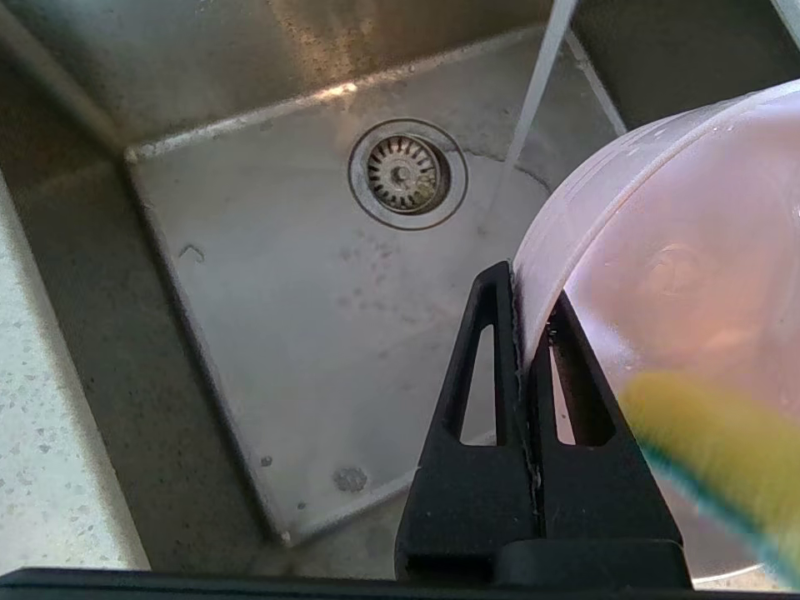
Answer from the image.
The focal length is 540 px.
I'm curious how wide the round strainer drain at pixel (408, 163) is. (in millimetres)
Roughly 116 mm.

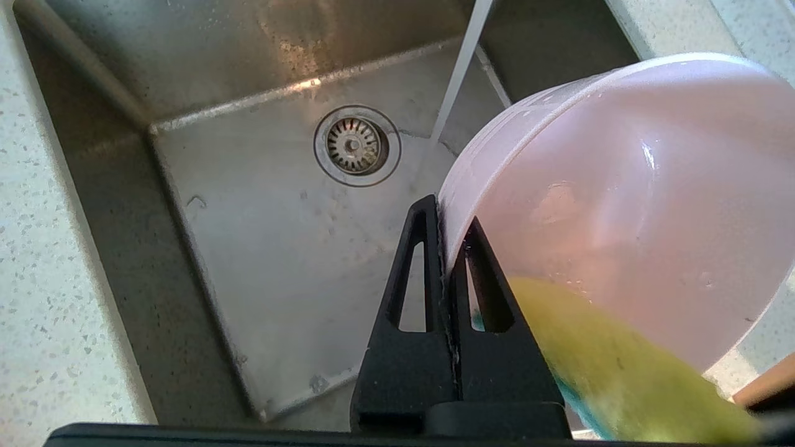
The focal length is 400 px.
I'm curious how wide the drain at pixel (357, 141) is. (in millimetres)
Roughly 116 mm.

